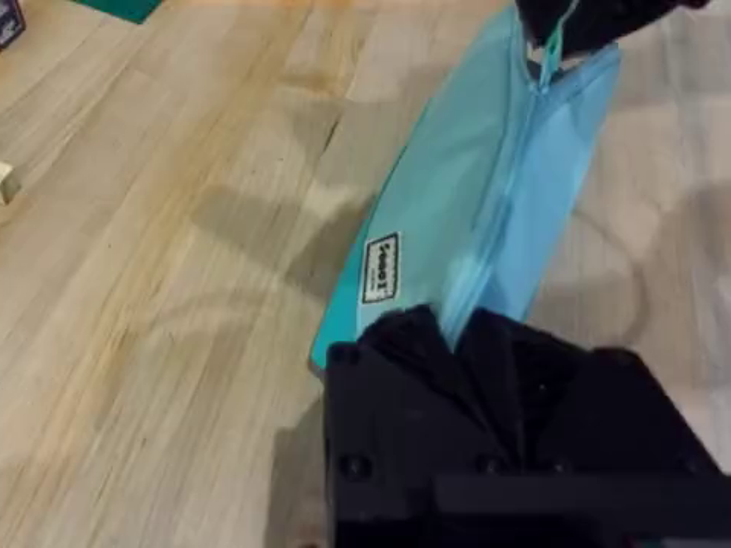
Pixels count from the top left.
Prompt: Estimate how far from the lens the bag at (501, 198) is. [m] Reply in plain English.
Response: Roughly 0.215 m from the viewpoint.

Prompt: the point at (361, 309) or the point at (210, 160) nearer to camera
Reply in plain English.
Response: The point at (361, 309) is closer to the camera.

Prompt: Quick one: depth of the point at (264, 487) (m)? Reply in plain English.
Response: Its depth is about 0.227 m.

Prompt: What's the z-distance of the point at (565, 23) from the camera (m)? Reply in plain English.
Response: It's roughly 0.253 m from the lens.

